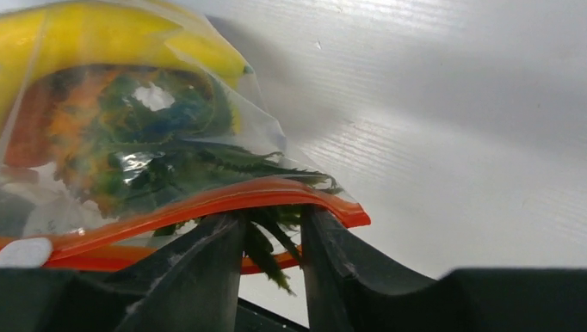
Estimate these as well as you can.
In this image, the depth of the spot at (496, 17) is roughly 23.5 cm.
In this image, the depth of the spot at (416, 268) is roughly 30.4 cm.
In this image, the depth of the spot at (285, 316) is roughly 35.8 cm.
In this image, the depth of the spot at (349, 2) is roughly 25.5 cm.
